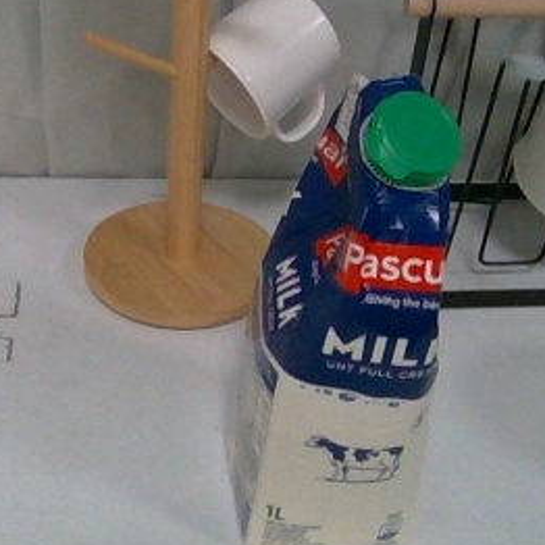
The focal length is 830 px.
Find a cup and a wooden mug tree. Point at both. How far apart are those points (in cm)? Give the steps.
Cup: at (273, 48), depth ~ 46.5 cm
Wooden mug tree: at (173, 261), depth ~ 52.5 cm
Difference across the image ~ 13.5 cm
Depth difference = 52.5 - 46.5 = 6.0 cm
Straight-line distance = sqrt(difference across the image**2 + depth difference**2) = sqrt(13.5**2 + 6.0**2) = 14.8 cm
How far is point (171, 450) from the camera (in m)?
0.414
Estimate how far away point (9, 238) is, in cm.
56.7
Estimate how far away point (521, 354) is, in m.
0.478
